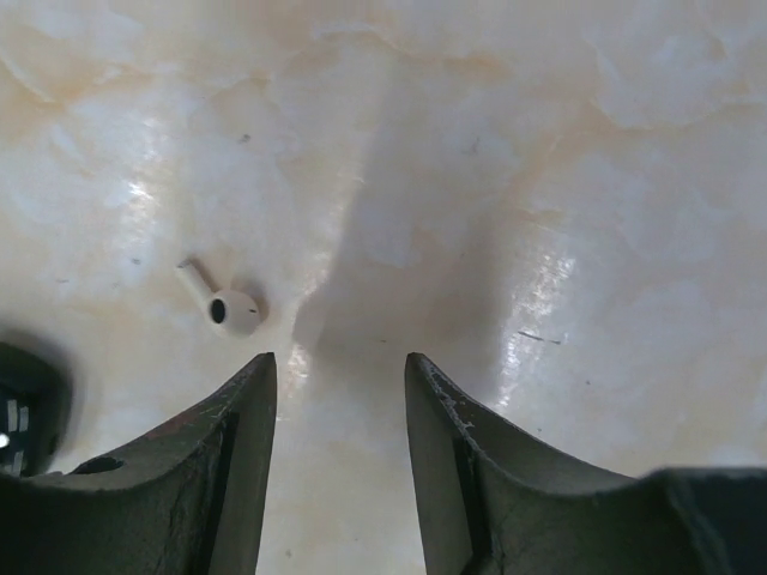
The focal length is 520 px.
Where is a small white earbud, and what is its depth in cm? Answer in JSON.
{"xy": [234, 310], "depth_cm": 15.8}
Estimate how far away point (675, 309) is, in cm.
14.4
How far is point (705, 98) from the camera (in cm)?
13.0
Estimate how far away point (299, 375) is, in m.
0.169
